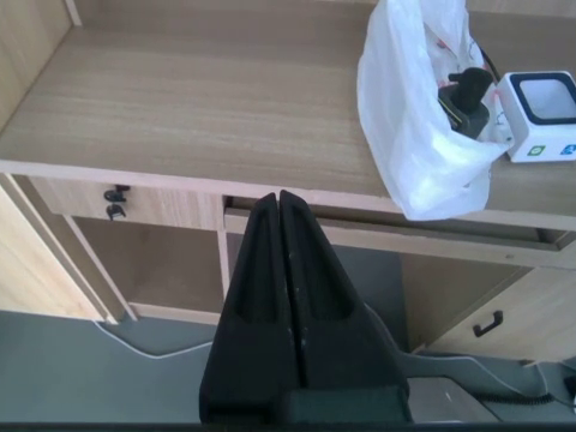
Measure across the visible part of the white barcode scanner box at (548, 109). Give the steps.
Actual span ~ 11.5 cm
Opposite edges: (545, 72), (553, 161)
Span in the image = sqrt((553 - 545)**2 + (161 - 72)**2) = 89 px
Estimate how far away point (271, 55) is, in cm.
60.8
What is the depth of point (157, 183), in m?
0.484
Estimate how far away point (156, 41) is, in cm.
63.0
